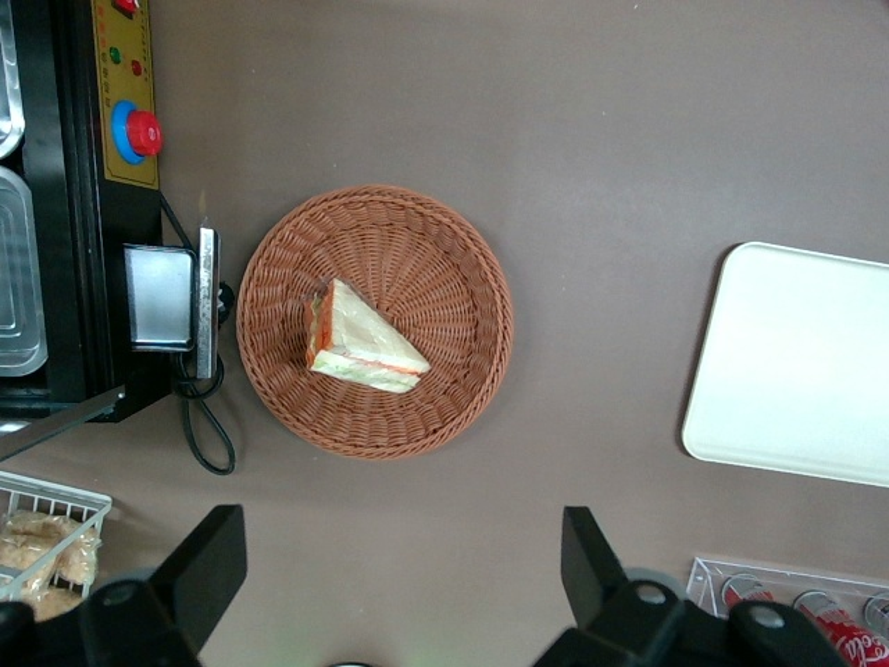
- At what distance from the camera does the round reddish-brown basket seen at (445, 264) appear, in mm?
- ~596 millimetres
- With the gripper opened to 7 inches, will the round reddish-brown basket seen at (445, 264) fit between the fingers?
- no
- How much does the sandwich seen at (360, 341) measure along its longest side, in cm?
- ~13 centimetres
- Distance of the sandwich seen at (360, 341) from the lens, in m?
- ~0.52 metres
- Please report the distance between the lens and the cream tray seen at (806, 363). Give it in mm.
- ~640 millimetres
